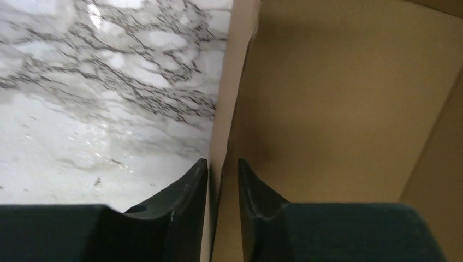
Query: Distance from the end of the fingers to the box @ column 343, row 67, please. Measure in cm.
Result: approximately 10.2 centimeters
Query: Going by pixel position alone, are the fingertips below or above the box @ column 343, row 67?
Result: below
